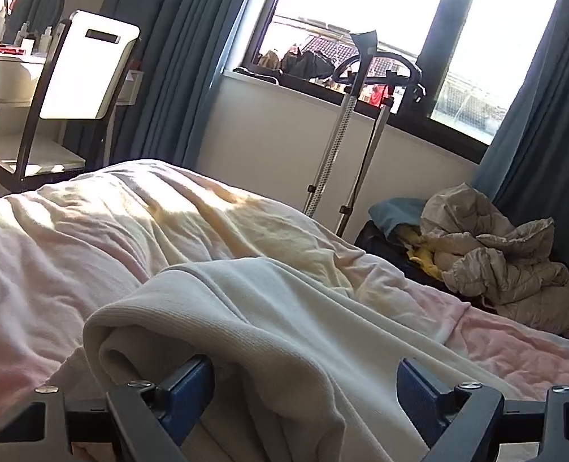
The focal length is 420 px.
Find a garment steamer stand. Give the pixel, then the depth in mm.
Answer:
(339, 127), 1419 mm

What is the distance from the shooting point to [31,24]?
1286 millimetres

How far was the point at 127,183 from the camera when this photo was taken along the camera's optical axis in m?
0.54

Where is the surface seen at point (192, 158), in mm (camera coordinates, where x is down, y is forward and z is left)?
(-317, 1811, 400)

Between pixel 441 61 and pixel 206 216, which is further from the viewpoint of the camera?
pixel 441 61

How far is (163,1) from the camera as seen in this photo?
1650mm

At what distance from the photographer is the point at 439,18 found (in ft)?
5.39

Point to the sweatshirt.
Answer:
(264, 332)

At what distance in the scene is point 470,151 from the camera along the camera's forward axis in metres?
1.70

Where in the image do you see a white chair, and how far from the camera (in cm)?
[83,78], 114.3 cm

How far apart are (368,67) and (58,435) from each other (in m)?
1.45

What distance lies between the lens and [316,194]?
1515 millimetres

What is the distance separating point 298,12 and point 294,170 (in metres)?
0.80

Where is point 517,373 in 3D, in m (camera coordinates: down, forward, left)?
(0.193, 0.501, -0.323)

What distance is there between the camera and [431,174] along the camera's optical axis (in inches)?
67.32

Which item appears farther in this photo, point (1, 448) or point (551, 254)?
point (551, 254)

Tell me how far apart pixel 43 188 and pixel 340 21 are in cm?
171.8

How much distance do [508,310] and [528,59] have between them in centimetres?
121.1

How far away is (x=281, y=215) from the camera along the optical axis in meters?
0.59

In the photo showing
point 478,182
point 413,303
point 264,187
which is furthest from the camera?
point 264,187
